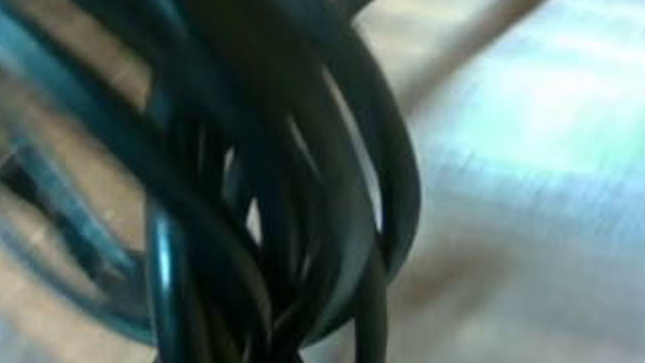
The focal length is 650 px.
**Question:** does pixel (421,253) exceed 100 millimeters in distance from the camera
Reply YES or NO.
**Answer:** YES

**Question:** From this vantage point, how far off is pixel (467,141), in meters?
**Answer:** 0.16 meters

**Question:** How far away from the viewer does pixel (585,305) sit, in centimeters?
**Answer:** 15 centimeters

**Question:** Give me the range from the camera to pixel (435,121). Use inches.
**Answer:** 6 inches

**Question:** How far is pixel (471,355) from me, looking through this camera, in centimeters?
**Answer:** 16 centimeters

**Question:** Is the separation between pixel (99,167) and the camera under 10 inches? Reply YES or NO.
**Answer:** YES

